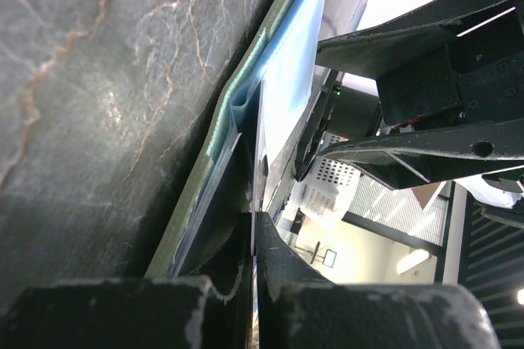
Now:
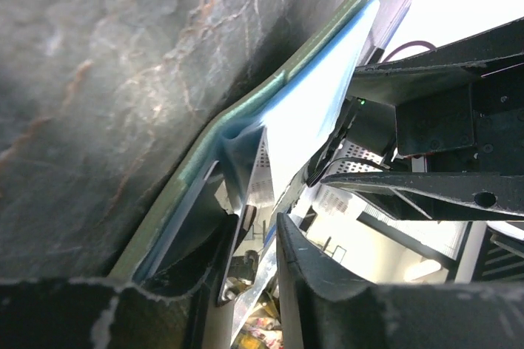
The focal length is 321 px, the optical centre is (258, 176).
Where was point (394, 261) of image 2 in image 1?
[385, 256]
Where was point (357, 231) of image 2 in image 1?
[344, 231]
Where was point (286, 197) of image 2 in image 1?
[279, 194]
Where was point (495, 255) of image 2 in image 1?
[480, 234]
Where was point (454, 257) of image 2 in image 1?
[440, 243]
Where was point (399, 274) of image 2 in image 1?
[391, 268]
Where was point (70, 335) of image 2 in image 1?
on the gripper
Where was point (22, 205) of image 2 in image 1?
[59, 135]
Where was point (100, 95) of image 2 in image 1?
[127, 21]
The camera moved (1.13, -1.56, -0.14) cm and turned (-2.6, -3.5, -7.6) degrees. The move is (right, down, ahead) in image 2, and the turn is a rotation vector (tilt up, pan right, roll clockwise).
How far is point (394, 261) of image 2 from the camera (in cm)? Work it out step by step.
Match in image 1: (385, 256)
Lens distortion: small
Without the rotation = (385, 256) rotated by (2.6, 3.5, 7.6) degrees = (396, 260)
Disparity in x = 396 - 394 = 2 px, too small to triangulate
Depth ≈ 448.1 cm
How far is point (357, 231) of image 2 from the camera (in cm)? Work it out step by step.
Match in image 1: (344, 231)
Lens distortion: small
Without the rotation = (344, 231) rotated by (2.6, 3.5, 7.6) degrees = (357, 229)
Disparity in y = 229 - 231 = -2 px, too small to triangulate
Depth ≈ 460.2 cm
